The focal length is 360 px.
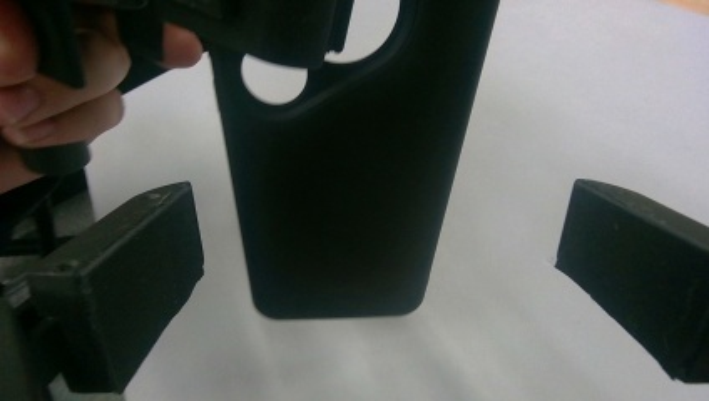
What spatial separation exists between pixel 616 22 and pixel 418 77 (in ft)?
0.987

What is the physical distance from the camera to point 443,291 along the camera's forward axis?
20.8 centimetres

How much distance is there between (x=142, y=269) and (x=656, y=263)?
97 millimetres

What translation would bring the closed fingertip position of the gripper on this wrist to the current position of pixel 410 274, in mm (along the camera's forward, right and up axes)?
(45, 16, -26)

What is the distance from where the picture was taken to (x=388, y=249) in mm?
150

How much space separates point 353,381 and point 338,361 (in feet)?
0.044

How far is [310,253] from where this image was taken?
148 millimetres

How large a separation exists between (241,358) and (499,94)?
0.264 metres

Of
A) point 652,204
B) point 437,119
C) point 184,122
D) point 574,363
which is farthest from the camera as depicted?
point 184,122

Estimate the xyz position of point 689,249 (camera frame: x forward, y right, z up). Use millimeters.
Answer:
(63, 59, -9)

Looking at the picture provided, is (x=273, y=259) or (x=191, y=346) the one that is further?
(x=191, y=346)

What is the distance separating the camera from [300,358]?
0.203 meters

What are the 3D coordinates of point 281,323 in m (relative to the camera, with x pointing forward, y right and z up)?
(0.217, -0.043, -0.074)

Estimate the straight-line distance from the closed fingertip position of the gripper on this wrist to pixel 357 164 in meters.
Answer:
0.027

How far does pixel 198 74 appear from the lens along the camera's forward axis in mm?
400

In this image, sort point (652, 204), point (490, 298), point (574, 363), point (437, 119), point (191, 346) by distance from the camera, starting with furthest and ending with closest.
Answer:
point (191, 346) → point (490, 298) → point (574, 363) → point (437, 119) → point (652, 204)

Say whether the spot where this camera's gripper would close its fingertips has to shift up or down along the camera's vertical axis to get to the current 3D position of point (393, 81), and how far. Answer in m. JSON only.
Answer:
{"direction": "up", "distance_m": 0.044}

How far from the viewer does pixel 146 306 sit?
0.068 meters

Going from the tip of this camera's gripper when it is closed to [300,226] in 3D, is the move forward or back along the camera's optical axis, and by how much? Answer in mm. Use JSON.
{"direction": "forward", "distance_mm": 29}

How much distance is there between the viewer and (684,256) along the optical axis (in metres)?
0.064

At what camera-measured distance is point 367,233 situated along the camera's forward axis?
0.475 feet

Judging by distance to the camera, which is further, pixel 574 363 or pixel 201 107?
pixel 201 107

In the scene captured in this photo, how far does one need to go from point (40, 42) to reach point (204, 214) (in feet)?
0.574

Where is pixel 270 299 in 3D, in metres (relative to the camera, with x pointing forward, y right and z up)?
(0.159, -0.037, -0.044)

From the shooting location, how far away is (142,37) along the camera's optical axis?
142 millimetres

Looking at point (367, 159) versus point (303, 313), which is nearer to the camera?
point (367, 159)

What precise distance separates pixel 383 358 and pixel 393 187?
107mm
